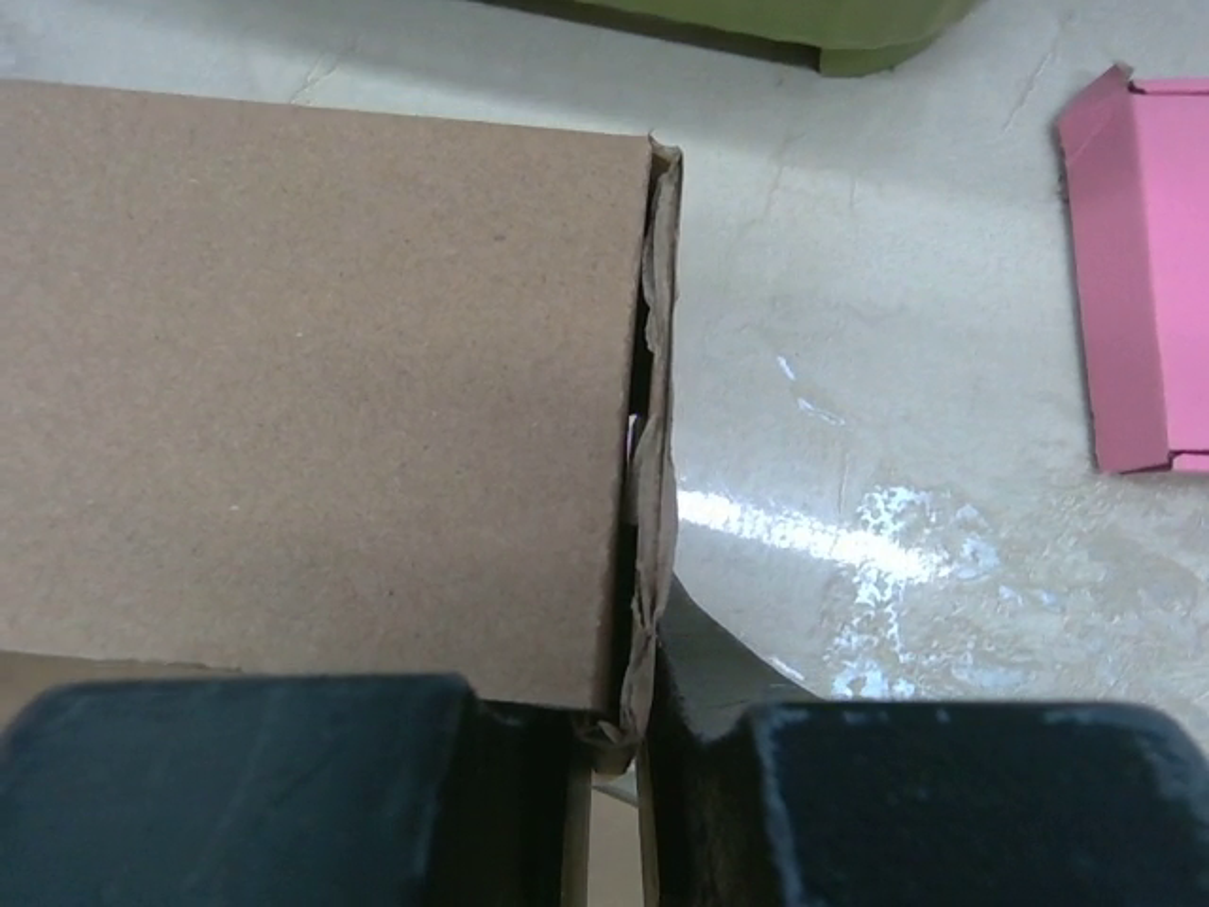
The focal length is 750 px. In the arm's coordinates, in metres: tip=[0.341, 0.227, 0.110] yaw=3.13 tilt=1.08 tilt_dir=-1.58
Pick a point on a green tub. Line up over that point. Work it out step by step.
Green tub: pixel (862, 36)
Spot straight below the gripper: (612, 554)
Gap right in the picture ≈ 0.079 m
Gap up in the picture ≈ 0.168 m
Picture right, in the arm's axes = (cos(yaw), sin(yaw)) = (cos(3.13), sin(3.13)) = (-1.000, 0.012)
Picture up, in the arm's axes = (-sin(yaw), cos(yaw)) = (-0.012, -1.000)
Move = gap right × picture right + gap up × picture up = 0.079 × (-1.000, 0.012) + 0.168 × (-0.012, -1.000) = (-0.081, -0.167) m
New position = tip + move = (0.341, 0.227) + (-0.081, -0.167) = (0.260, 0.060) m
Distance to move = √((-0.081)² + (-0.167)²) = 0.186 m
Lined up already (within 0.02 m)? 0.186 ≥ 0.02, so no
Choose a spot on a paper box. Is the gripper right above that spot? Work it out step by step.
Paper box: pixel (1136, 136)
Spot straight below the gripper: (612, 554)
Gap right in the picture ≈ 0.167 m
Gap up in the picture ≈ 0.137 m
Picture right, in the arm's axes = (cos(yaw), sin(yaw)) = (cos(3.13), sin(3.13)) = (-1.000, 0.012)
Picture up, in the arm's axes = (-sin(yaw), cos(yaw)) = (-0.012, -1.000)
Move = gap right × picture right + gap up × picture up = 0.167 × (-1.000, 0.012) + 0.137 × (-0.012, -1.000) = (-0.169, -0.135) m
New position = tip + move = (0.341, 0.227) + (-0.169, -0.135) = (0.172, 0.092) m
Distance to move = √((-0.169)² + (-0.135)²) = 0.216 m
Lined up (within 0.02 m)? 0.216 ≥ 0.02, so no
